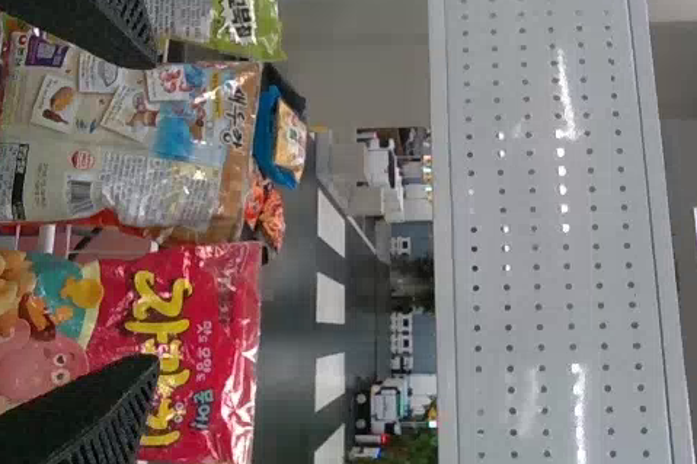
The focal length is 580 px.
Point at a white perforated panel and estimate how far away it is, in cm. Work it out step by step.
Position in the image: (553, 226)
Endpoints: (434, 232), (670, 225)
Size in pixels = √((670 − 434)² + (232 − 225)²) = 236 px
Real size ≈ 18.8 cm
Depth = focal length × real size / size in pixels = 580 × 18.8 / 236 = 46.2 cm
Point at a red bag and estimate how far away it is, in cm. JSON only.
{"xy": [189, 342], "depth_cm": 42.6}
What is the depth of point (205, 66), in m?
0.470
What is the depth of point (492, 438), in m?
0.432
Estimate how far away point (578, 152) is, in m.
0.472
